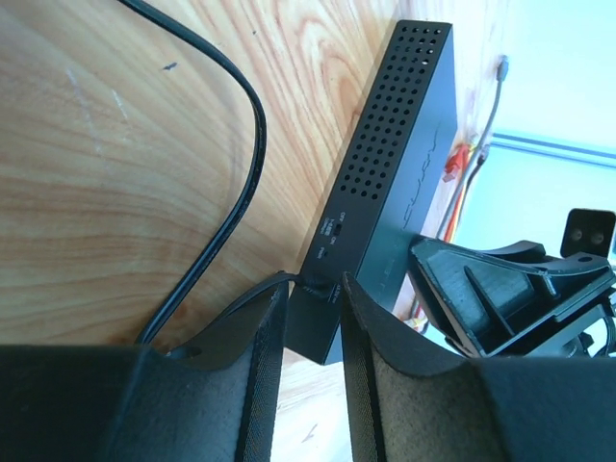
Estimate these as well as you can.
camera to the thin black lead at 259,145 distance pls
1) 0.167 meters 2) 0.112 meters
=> 2)
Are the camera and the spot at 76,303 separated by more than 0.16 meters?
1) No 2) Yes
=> 1)
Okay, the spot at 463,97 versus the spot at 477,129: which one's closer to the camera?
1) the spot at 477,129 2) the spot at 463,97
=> 2)
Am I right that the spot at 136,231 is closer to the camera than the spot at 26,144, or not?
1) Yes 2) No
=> 2)
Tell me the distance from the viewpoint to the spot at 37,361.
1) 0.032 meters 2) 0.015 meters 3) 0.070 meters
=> 1)
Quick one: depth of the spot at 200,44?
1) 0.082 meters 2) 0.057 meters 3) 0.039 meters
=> 1)
